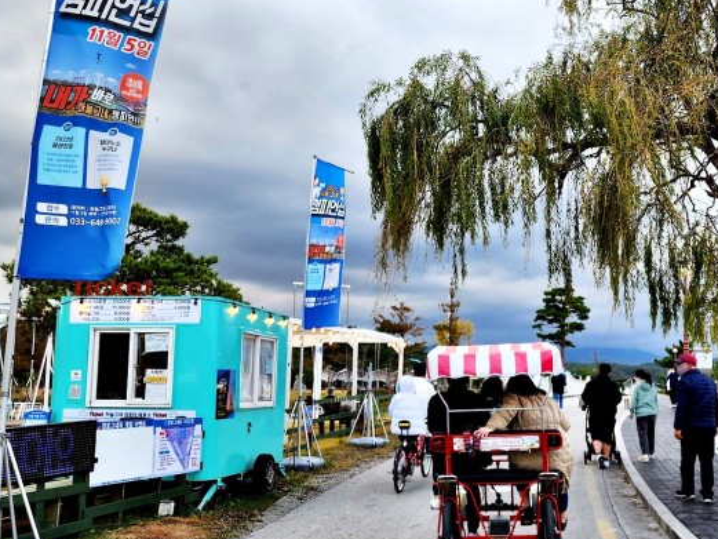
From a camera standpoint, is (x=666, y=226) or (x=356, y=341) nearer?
(x=666, y=226)

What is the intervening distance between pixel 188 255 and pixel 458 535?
37.6 metres

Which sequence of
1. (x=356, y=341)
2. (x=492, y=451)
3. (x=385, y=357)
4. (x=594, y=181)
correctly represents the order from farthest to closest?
(x=385, y=357)
(x=356, y=341)
(x=594, y=181)
(x=492, y=451)

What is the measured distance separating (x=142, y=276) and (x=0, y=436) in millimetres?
34690

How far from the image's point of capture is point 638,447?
1834 cm

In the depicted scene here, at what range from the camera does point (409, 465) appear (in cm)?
1294

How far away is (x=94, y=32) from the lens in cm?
747

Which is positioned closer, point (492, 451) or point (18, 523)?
point (492, 451)

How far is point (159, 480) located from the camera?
35.3 ft

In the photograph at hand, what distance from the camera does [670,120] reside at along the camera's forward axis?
10928 mm

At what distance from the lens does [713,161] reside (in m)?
11.3

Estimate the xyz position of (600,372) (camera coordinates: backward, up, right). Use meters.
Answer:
(-13.53, -1.81, 4.22)

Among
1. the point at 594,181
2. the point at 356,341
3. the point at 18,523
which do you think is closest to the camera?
the point at 18,523

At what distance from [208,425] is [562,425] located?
5.55m

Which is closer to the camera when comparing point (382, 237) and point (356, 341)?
point (382, 237)

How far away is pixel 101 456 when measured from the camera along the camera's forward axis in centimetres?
946

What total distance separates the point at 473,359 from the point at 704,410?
13.1ft

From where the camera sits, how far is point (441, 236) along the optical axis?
1246cm

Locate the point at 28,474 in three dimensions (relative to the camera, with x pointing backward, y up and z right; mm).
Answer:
(-8207, -1989, -3142)

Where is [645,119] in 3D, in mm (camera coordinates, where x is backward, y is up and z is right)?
(-10596, 2066, 3922)

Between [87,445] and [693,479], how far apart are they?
325 inches

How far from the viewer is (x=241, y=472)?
12.0 meters

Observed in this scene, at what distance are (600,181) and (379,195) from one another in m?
3.56
